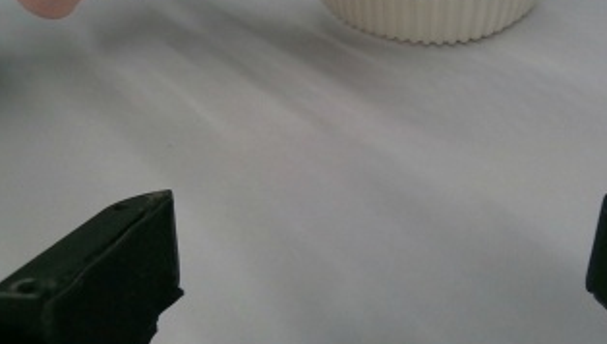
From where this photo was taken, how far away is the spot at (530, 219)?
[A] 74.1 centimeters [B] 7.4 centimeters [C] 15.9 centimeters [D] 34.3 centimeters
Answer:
[C] 15.9 centimeters
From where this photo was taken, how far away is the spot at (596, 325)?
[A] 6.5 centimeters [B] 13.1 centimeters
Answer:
[B] 13.1 centimeters
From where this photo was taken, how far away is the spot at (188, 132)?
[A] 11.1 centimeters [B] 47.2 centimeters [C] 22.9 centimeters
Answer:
[C] 22.9 centimeters
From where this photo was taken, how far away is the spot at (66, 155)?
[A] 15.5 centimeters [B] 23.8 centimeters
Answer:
[B] 23.8 centimeters
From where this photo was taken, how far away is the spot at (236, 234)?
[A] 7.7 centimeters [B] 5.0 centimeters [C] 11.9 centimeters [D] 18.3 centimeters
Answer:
[D] 18.3 centimeters
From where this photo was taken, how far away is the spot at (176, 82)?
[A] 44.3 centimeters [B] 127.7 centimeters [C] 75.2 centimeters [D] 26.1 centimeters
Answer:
[D] 26.1 centimeters
